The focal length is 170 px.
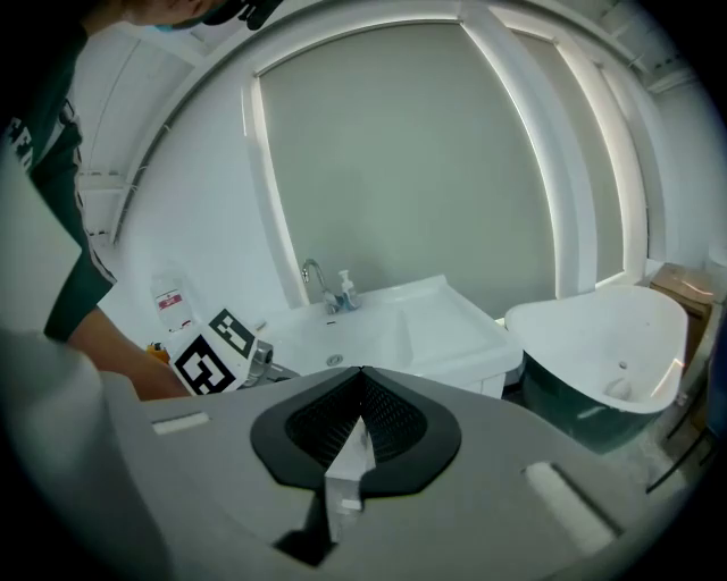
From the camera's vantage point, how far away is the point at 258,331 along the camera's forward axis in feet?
2.629

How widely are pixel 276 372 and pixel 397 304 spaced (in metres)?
0.559

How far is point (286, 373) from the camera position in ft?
0.666

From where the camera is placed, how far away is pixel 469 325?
396 millimetres

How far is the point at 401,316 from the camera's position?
0.610m

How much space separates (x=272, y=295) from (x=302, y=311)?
0.672 ft

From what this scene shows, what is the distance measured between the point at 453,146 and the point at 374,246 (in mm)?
670

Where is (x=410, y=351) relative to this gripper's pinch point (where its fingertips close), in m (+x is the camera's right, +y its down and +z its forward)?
(0.121, 0.105, 0.292)

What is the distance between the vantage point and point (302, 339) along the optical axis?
2.376ft

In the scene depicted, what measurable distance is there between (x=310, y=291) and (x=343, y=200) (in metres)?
0.545

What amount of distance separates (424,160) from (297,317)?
1.002 metres

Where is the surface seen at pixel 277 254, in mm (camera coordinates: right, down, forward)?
(-452, -168, 839)

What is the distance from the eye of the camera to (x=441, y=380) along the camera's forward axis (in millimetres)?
273

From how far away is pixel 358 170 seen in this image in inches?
30.50

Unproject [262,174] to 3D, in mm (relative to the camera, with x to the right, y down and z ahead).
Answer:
(-570, -637, 786)

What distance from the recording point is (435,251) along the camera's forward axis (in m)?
0.822

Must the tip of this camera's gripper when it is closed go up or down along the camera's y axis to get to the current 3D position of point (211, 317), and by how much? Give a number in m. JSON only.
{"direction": "up", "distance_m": 0.022}

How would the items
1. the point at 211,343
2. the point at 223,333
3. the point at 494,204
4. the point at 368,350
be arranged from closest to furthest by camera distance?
the point at 211,343
the point at 223,333
the point at 368,350
the point at 494,204

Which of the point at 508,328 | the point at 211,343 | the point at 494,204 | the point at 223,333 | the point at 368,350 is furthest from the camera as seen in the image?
the point at 494,204

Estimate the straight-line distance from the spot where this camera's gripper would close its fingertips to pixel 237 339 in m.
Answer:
0.132

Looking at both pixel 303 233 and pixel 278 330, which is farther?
pixel 303 233

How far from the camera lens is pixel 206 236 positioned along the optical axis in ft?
2.769

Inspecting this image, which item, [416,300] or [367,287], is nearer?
[416,300]

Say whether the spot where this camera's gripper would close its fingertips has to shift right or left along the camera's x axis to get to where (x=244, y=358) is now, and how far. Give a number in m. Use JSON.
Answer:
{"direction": "left", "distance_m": 0.110}

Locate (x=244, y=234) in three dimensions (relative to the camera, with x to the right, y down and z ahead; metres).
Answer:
(-0.634, -0.279, 0.787)

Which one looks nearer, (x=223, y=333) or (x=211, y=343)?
(x=211, y=343)

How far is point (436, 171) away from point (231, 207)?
1.099 meters
